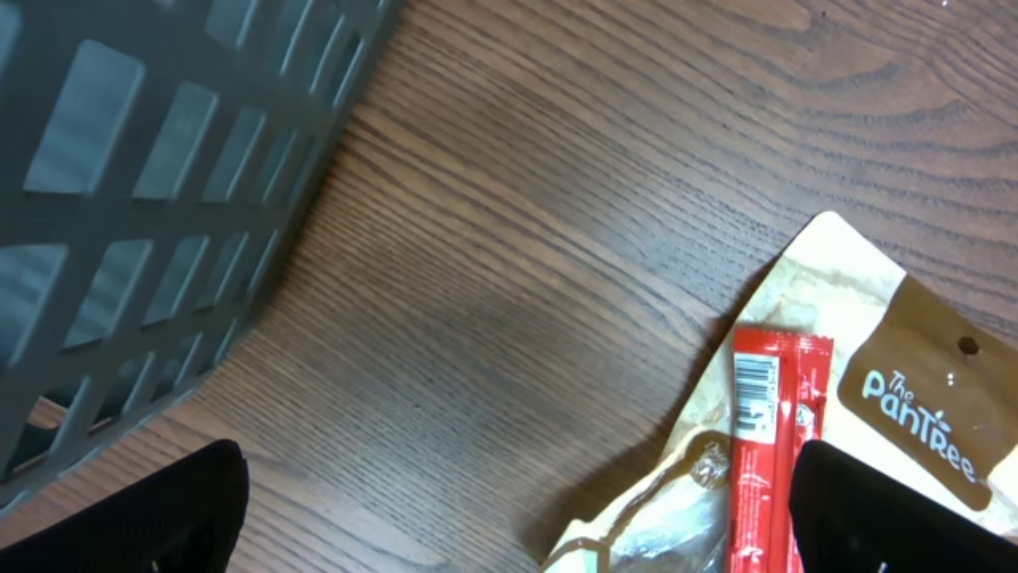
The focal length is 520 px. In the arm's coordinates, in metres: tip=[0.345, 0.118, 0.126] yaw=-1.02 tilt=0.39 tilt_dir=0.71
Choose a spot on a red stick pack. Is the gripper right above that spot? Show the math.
Red stick pack: pixel (783, 358)
Going straight down, the gripper lands at: (530, 344)
Error right in the image ≈ 0.096 m
Error up in the image ≈ 0.001 m
Image right, in the arm's axes = (cos(yaw), sin(yaw)) = (cos(-1.02), sin(-1.02)) = (0.523, -0.852)
Image up, in the arm's axes = (-sin(yaw), cos(yaw)) = (0.852, 0.523)
Move = error right × image right + error up × image up = 0.096 × (0.523, -0.852) + 0.001 × (0.852, 0.523) = (0.051, -0.081) m
New position = tip + move = (0.345, 0.118) + (0.051, -0.081) = (0.396, 0.037) m
Length of the move = √(0.051² + (-0.081)²) = 0.096 m
Lined up (within 0.02 m)? 0.096 ≥ 0.02, so no
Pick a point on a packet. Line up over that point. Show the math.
Packet: pixel (920, 411)
Going straight down, the gripper lands at: (530, 344)
Error right in the image ≈ 0.151 m
Error up in the image ≈ -0.019 m
Image right, in the arm's axes = (cos(yaw), sin(yaw)) = (cos(-1.02), sin(-1.02)) = (0.523, -0.852)
Image up, in the arm's axes = (-sin(yaw), cos(yaw)) = (0.852, 0.523)
Move = error right × image right + error up × image up = 0.151 × (0.523, -0.852) + (-0.019) × (0.852, 0.523) = (0.063, -0.139) m
New position = tip + move = (0.345, 0.118) + (0.063, -0.139) = (0.408, -0.021) m
Length of the move = √(0.063² + (-0.139)²) = 0.153 m
Lined up before moving (within 0.02 m)? 0.153 ≥ 0.02, so no
